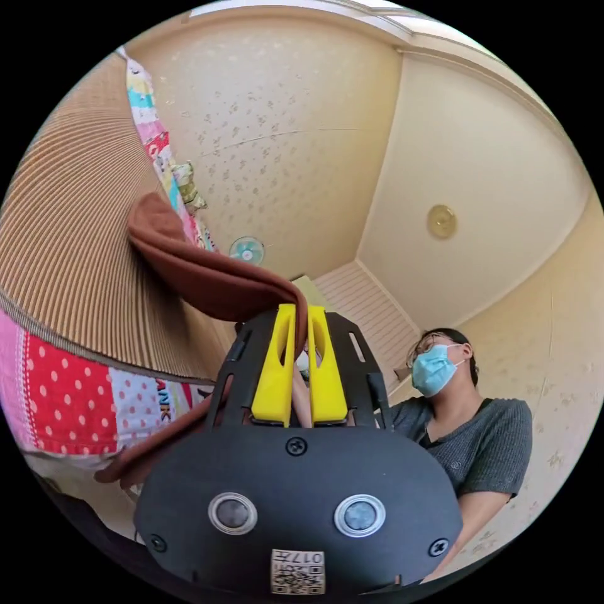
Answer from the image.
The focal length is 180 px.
The estimated depth of the spot at (255, 232) from the camera is 2.1 m.
Relative to the camera, the spot at (189, 192) sits at a depth of 1.0 m.
The spot at (231, 199) is at a depth of 1.5 m.
The actual distance between the spot at (207, 168) and the spot at (304, 158) is close to 1.0 m.
From where the picture was taken, the spot at (207, 168) is about 1.1 m away.
A straight line from the spot at (231, 199) to the spot at (189, 192) would be 0.6 m long.
The camera sees the spot at (304, 158) at a depth of 1.5 m.
